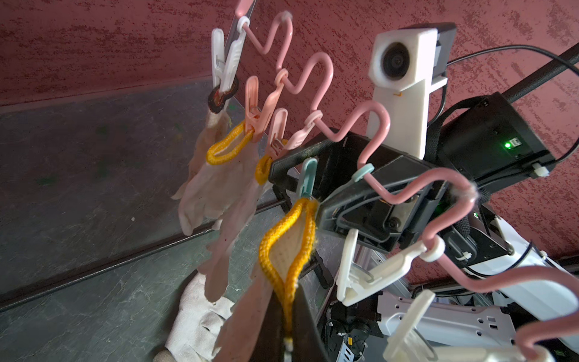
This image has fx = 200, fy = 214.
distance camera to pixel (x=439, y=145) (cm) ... 19.5
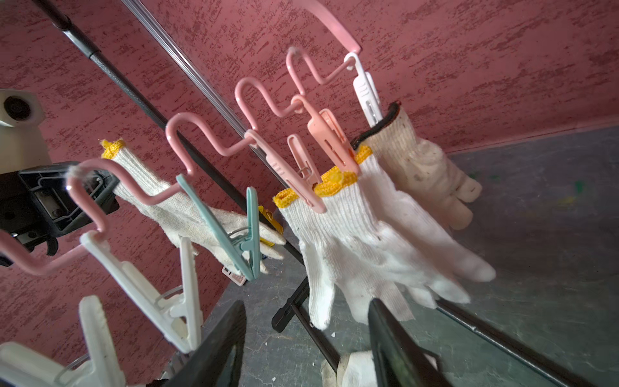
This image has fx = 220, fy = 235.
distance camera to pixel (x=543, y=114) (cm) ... 43.7
